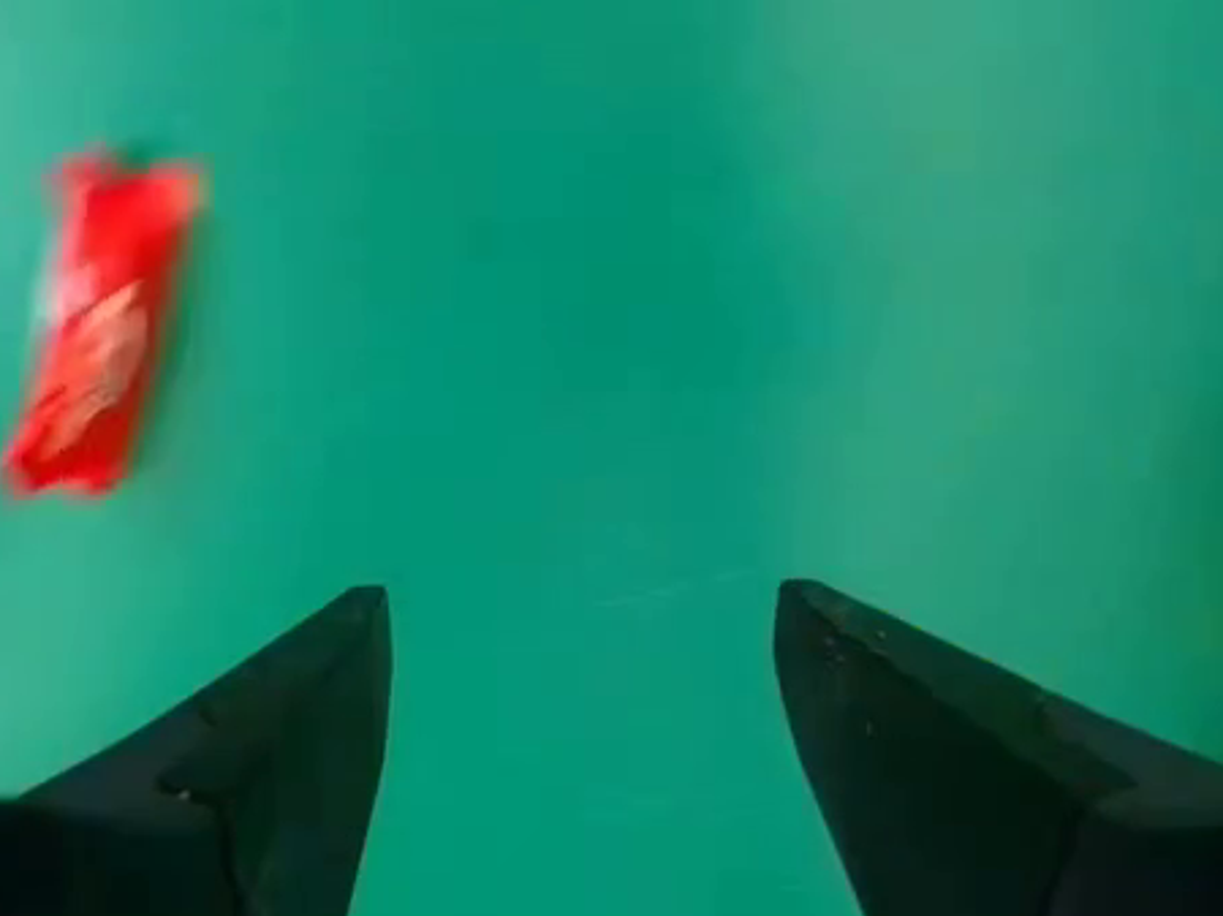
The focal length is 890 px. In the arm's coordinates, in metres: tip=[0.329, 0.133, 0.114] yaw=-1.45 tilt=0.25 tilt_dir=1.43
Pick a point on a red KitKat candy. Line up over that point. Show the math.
Red KitKat candy: pixel (126, 205)
Spot straight below the gripper: (652, 432)
Error right in the picture ≈ -0.129 m
Error up in the picture ≈ 0.054 m
Picture right, in the arm's axes = (cos(yaw), sin(yaw)) = (cos(-1.45), sin(-1.45)) = (0.121, -0.993)
Picture up, in the arm's axes = (-sin(yaw), cos(yaw)) = (0.993, 0.121)
Move = error right × picture right + error up × picture up = -0.129 × (0.121, -0.993) + 0.054 × (0.993, 0.121) = (0.038, 0.135) m
New position = tip + move = (0.329, 0.133) + (0.038, 0.135) = (0.367, 0.268) m
Length of the move = √(0.038² + 0.135²) = 0.140 m
Already lined up (within 0.02 m)? 0.140 ≥ 0.02, so no
